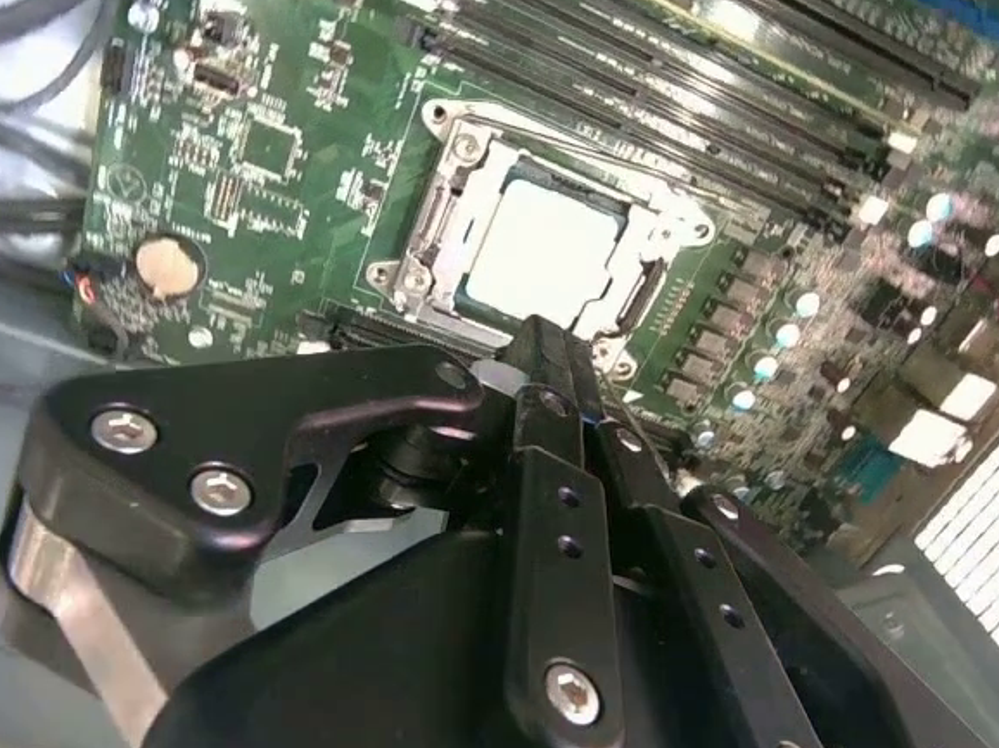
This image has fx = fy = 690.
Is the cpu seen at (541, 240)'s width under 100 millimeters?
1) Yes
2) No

1

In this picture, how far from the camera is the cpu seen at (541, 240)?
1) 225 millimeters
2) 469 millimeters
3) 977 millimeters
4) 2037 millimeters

1

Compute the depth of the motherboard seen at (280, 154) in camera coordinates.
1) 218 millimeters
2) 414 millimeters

1

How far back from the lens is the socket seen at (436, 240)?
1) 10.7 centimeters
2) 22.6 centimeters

2

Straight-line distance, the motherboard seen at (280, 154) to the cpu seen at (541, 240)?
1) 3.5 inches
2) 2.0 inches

1

